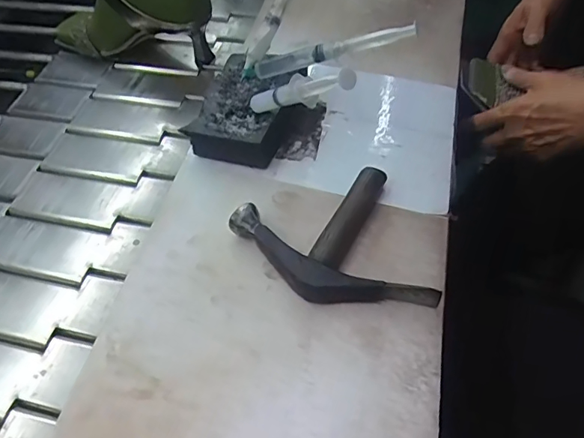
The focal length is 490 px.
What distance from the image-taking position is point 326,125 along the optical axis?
1.588 feet

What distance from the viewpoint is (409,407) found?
1.065 feet

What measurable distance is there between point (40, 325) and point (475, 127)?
49.1 centimetres

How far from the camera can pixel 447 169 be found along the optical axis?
44.2 centimetres

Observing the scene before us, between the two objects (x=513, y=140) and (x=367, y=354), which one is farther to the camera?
(x=513, y=140)

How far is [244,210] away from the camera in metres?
0.397

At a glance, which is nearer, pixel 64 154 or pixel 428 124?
pixel 428 124

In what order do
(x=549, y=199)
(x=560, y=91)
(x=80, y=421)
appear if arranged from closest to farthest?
(x=80, y=421) → (x=560, y=91) → (x=549, y=199)

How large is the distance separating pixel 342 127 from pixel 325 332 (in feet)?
0.697

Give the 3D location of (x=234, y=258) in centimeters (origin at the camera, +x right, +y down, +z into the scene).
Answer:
(-4.7, 3.2, 40.0)

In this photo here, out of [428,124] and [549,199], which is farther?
[549,199]

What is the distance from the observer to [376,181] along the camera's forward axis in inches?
16.54

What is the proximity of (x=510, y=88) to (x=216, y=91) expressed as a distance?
1.088ft

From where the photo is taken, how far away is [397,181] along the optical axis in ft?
1.416

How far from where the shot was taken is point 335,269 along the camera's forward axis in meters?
0.369

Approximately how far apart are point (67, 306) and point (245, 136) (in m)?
0.226

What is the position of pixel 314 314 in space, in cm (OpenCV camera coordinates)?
(1.7, 7.2, 36.8)

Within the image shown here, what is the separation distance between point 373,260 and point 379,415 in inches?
4.72

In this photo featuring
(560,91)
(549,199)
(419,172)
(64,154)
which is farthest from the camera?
(549,199)

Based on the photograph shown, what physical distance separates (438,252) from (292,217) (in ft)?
0.412

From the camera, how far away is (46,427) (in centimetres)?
38.1

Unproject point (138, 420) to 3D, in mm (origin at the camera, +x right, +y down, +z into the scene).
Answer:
(-104, 136, 329)

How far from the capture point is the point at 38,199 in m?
0.531
